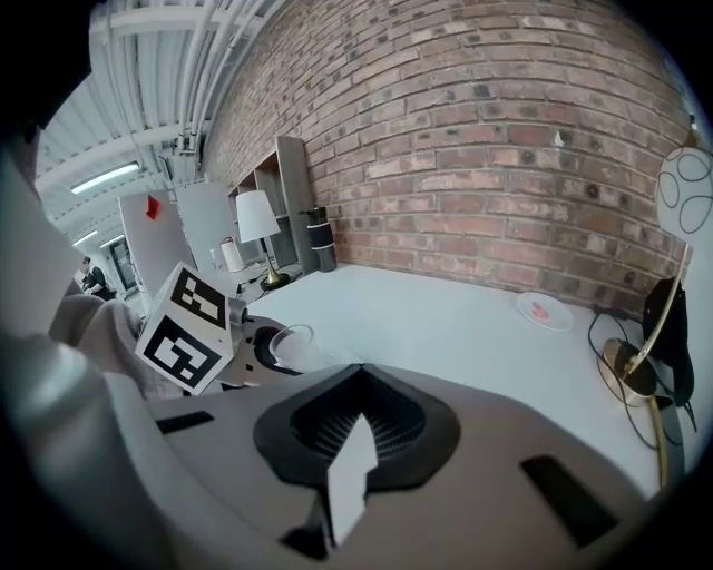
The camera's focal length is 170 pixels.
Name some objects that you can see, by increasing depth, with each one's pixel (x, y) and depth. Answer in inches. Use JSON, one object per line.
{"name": "white lampshade lamp", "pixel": [256, 218], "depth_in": 20.6}
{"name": "wooden shelf", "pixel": [282, 174], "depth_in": 21.7}
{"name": "black bottle", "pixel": [321, 235], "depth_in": 23.7}
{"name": "white paper roll", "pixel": [234, 262], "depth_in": 36.9}

